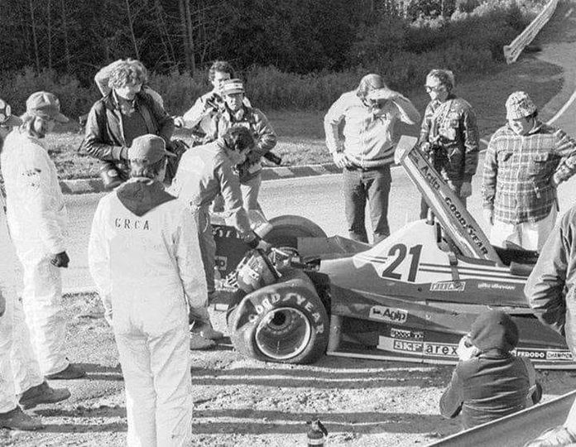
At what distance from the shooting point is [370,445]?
6449mm

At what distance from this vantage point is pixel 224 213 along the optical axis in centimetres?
861

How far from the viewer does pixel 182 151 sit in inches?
424

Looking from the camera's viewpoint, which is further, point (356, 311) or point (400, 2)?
point (400, 2)

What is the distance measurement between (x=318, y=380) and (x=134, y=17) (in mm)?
21624

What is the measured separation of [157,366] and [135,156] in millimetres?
1248

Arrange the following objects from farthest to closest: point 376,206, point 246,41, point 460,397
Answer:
1. point 246,41
2. point 376,206
3. point 460,397

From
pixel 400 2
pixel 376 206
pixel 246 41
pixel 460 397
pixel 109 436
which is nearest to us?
pixel 460 397

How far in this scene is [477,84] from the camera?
24875 millimetres

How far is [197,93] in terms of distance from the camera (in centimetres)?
2186

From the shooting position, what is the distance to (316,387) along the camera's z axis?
7.38 meters

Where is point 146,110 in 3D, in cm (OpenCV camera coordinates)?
(-127, -101, 887)

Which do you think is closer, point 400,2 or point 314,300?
point 314,300

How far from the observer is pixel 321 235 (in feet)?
29.8

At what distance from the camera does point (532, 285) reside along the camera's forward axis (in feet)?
17.1

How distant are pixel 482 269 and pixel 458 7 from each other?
109 ft

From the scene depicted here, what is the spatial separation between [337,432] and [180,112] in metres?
15.3

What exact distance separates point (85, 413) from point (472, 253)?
3.21m

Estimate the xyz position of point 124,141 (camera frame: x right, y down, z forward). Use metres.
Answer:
(-1.45, -0.73, 8.77)

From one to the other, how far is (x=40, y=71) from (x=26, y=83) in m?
3.71

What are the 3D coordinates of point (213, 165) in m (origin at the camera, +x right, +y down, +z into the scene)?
(-0.62, -0.48, 8.20)

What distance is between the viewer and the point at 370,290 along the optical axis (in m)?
7.73

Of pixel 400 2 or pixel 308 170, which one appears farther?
pixel 400 2
